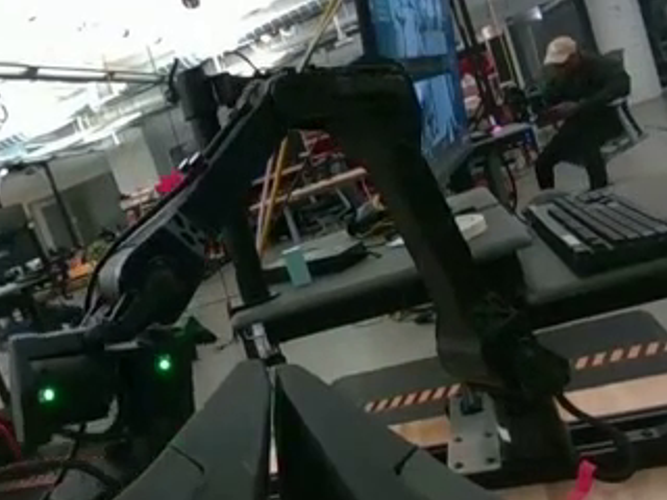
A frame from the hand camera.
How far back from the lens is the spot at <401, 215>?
598 millimetres
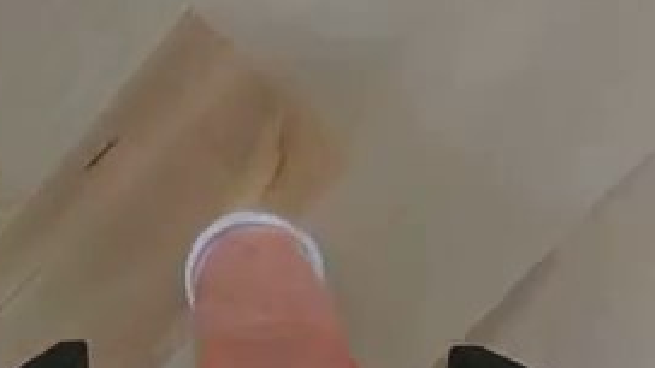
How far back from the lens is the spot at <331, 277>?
162 millimetres
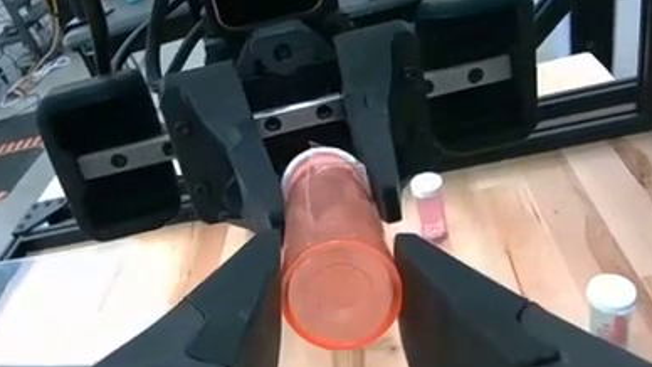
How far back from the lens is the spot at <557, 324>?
71 millimetres
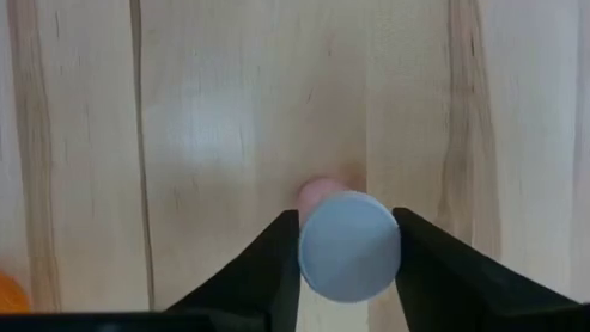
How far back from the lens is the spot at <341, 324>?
162 millimetres
